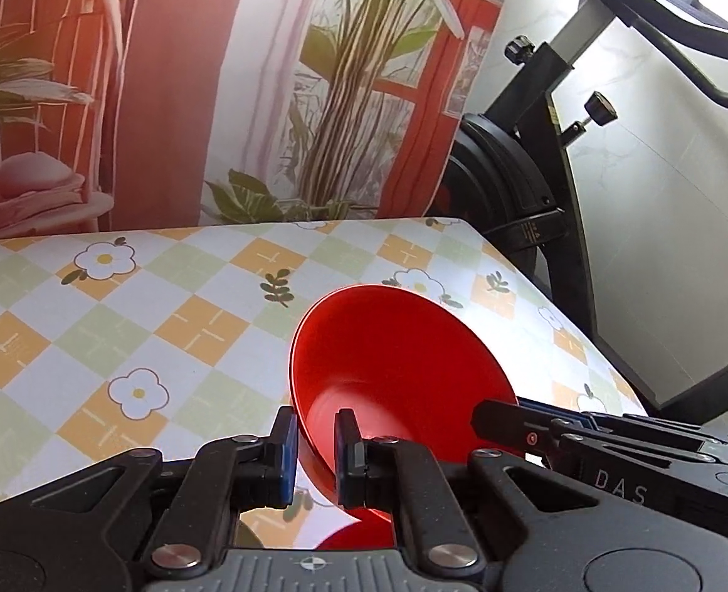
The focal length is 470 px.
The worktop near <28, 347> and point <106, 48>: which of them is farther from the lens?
point <106, 48>
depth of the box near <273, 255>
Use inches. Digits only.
Box not visible.
